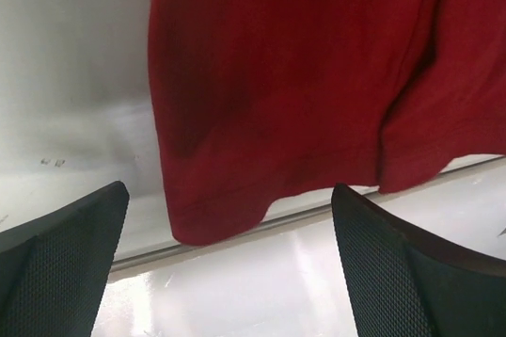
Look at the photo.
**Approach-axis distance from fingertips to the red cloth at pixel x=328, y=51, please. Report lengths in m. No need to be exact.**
Around 0.04 m

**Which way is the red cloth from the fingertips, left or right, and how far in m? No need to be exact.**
Right: 0.04 m

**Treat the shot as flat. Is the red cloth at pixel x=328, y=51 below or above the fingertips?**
Above

